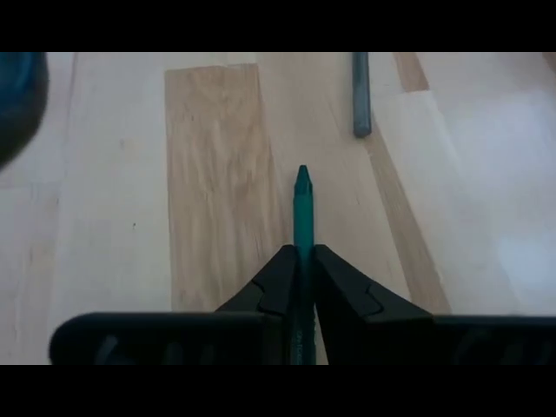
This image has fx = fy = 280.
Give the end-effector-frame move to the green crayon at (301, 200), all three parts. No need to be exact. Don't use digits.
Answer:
left three millimetres, up twenty-eight millimetres, back eleven millimetres
